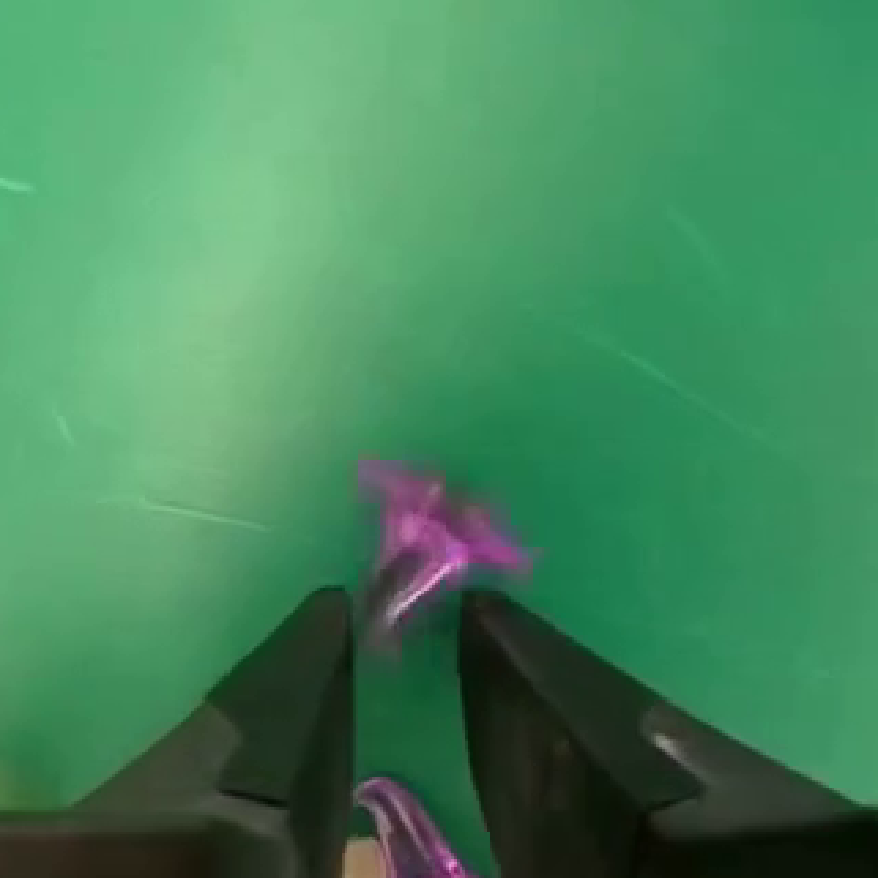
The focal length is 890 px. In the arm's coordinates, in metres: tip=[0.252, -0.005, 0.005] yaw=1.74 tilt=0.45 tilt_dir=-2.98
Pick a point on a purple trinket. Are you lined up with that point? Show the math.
Purple trinket: at (430, 537)
Spot straight below the gripper: (404, 632)
Gap right in the picture ≈ 0.003 m
Gap up in the picture ≈ 0.012 m
Picture right, in the arm's axes = (cos(yaw), sin(yaw)) = (cos(1.74), sin(1.74)) = (-0.168, 0.986)
Picture up, in the arm's axes = (-sin(yaw), cos(yaw)) = (-0.986, -0.168)
Move = gap right × picture right + gap up × picture up = 0.003 × (-0.168, 0.986) + 0.012 × (-0.986, -0.168) = (-0.012, 0.001) m
Target = tip + move = (0.252, -0.005) + (-0.012, 0.001) = (0.240, -0.004) m
Distance to move = √((-0.012)² + 0.001²) = 0.012 m
Lined up (within 0.02 m)? 0.012 < 0.02, so yes
